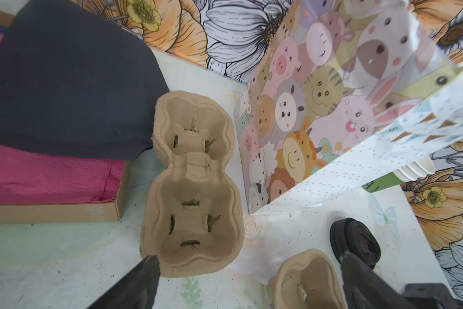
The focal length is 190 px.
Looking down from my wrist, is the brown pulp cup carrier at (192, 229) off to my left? yes
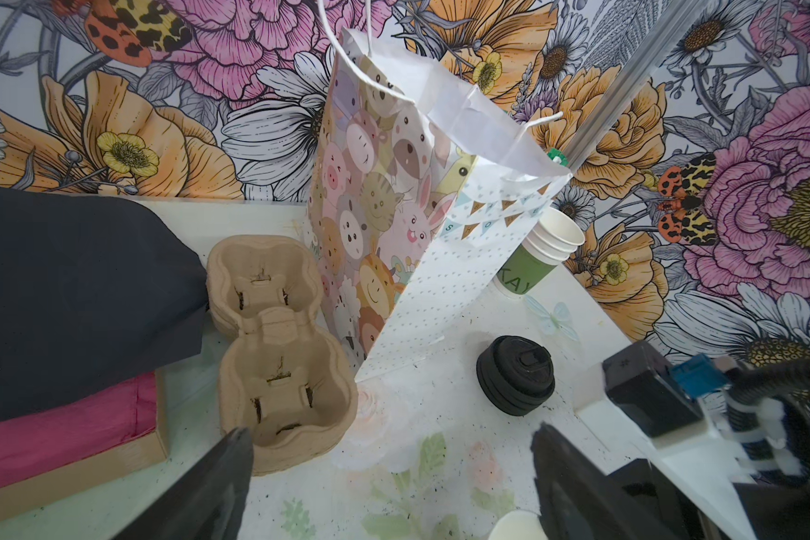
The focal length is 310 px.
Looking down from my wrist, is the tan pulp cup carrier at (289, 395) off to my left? yes
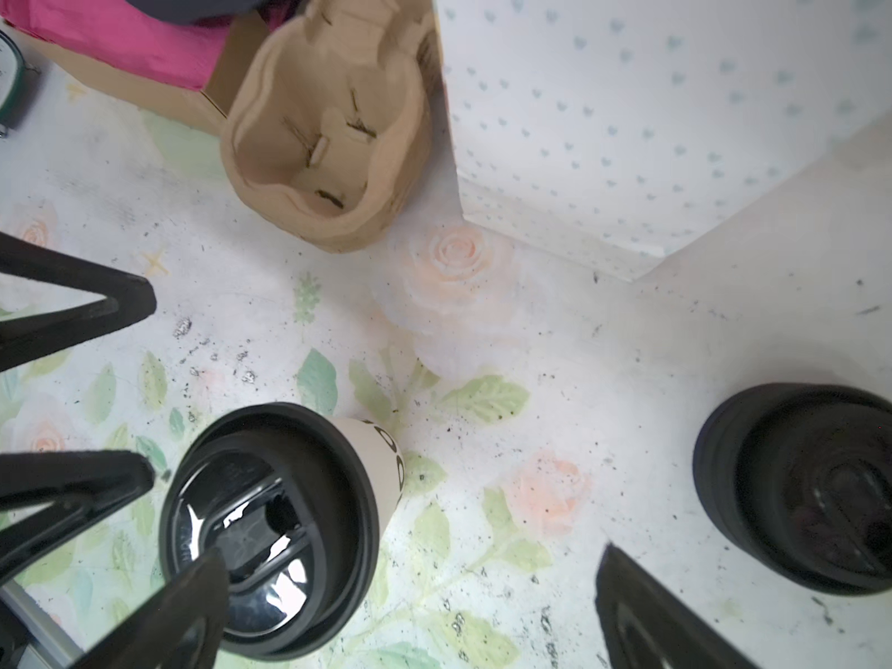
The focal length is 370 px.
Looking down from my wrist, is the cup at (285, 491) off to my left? yes
